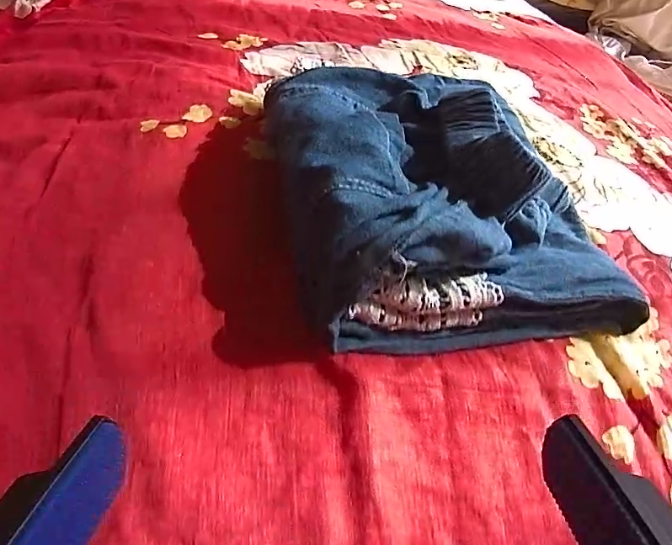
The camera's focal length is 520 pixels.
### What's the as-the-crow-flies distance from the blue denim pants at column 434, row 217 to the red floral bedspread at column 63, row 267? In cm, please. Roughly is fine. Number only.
17

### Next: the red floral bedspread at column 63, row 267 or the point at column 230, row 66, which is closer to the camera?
red floral bedspread at column 63, row 267

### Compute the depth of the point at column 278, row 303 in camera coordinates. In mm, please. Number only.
226

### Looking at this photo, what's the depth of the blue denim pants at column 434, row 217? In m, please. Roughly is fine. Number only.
0.19

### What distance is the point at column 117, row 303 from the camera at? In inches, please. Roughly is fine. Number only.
8

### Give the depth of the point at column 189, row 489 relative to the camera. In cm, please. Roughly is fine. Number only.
16

